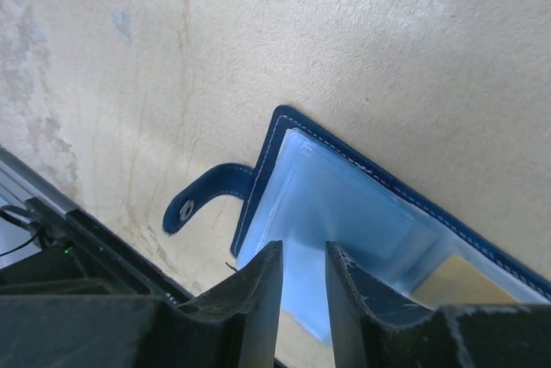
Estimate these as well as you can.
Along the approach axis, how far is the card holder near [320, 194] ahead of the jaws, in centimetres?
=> 1.5 cm
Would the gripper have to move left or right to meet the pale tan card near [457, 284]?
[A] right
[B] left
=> A
